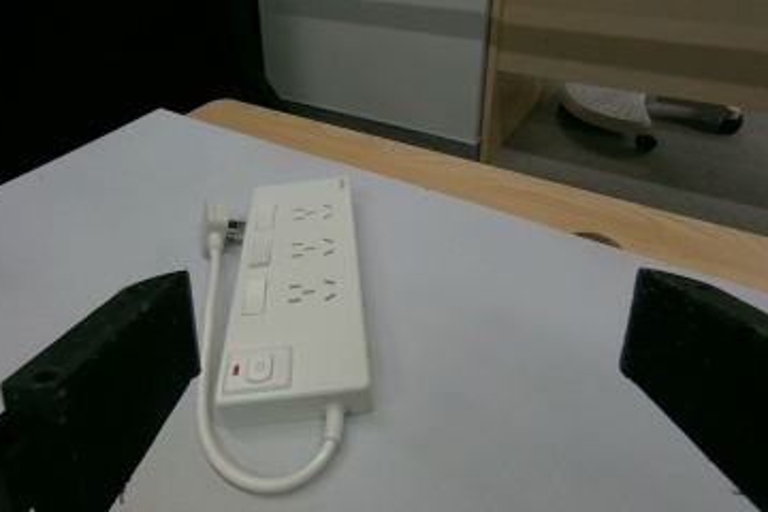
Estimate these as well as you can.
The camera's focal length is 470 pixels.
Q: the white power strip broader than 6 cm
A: yes
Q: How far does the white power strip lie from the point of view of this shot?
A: 26.5 cm.
